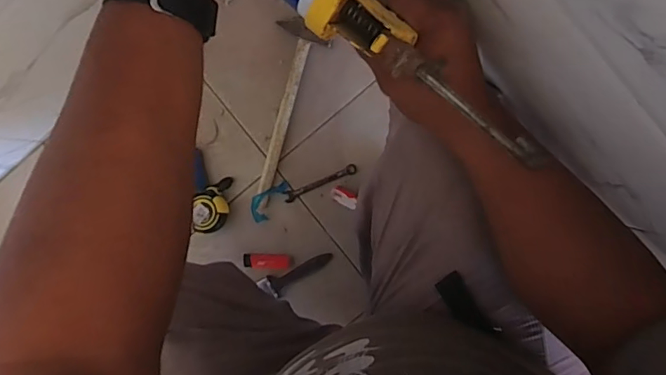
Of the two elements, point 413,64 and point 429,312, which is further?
point 429,312

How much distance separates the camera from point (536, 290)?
42.2 cm

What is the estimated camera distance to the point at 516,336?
453 mm

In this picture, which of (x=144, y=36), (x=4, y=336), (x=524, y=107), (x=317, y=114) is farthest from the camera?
(x=317, y=114)

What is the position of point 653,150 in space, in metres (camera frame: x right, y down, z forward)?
(0.185, -0.021, 0.277)

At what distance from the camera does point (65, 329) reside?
0.27m

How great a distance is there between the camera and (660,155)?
0.27 m

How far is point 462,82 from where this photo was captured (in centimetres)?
36.8

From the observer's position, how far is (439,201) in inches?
17.75

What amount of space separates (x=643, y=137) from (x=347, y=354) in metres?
0.27

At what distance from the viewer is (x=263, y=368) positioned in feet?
1.76

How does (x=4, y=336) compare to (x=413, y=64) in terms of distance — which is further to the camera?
(x=413, y=64)

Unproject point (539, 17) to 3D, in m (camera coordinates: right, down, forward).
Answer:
(0.123, -0.101, 0.290)

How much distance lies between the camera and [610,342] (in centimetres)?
38.9

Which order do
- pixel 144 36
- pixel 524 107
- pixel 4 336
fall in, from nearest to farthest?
pixel 4 336 < pixel 144 36 < pixel 524 107

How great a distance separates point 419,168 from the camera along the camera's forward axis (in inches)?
18.08

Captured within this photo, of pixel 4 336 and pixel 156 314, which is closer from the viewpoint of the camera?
pixel 4 336

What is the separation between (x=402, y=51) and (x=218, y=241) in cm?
68.7

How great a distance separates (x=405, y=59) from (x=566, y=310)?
25.7 cm

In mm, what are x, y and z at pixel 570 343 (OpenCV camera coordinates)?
(200, 130, 408)

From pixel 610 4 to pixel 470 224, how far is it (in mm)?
251

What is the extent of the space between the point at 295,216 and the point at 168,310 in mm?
570

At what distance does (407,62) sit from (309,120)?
0.58 meters
